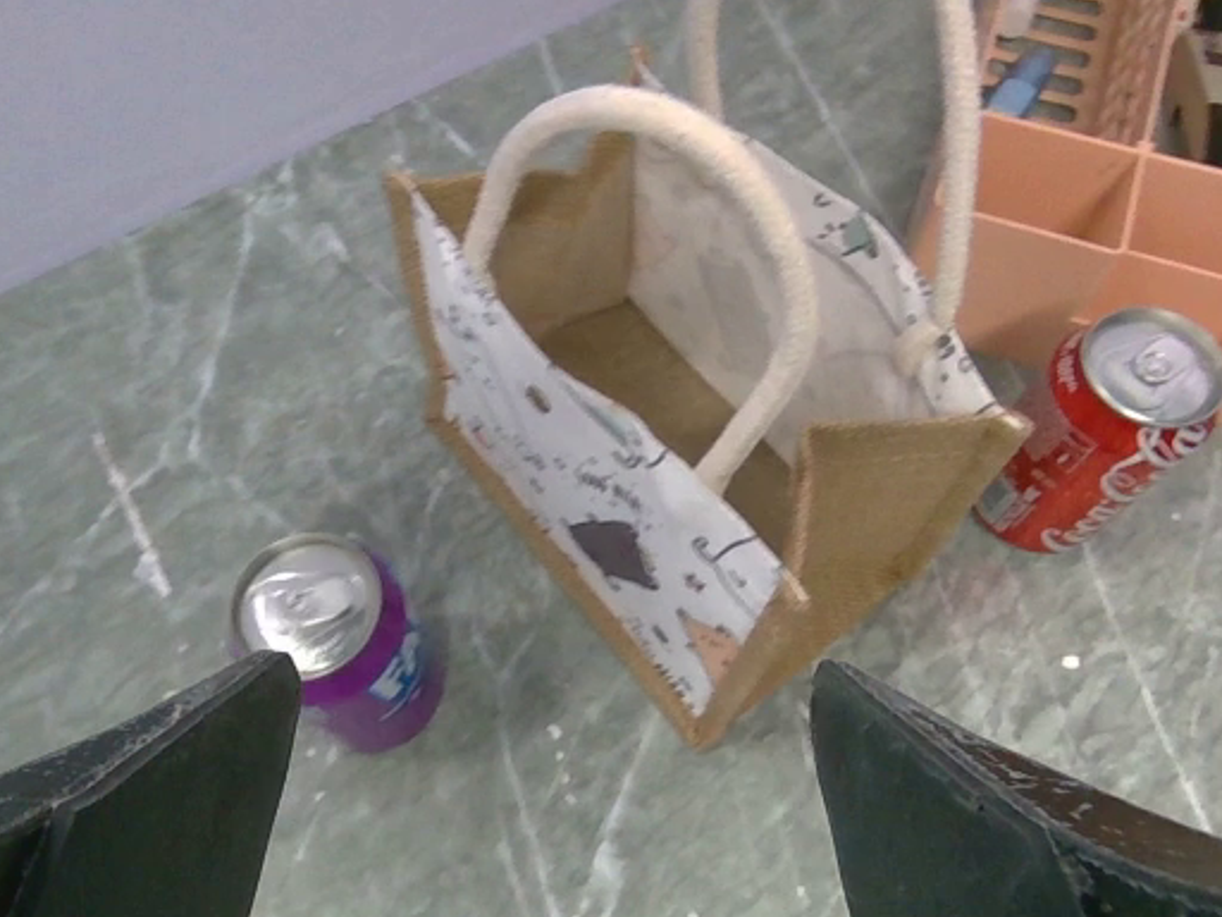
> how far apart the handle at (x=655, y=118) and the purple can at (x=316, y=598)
roughly 19.1 centimetres
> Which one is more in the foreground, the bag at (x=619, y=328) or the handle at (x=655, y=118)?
The handle is in front.
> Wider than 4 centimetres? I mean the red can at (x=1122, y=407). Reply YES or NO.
YES
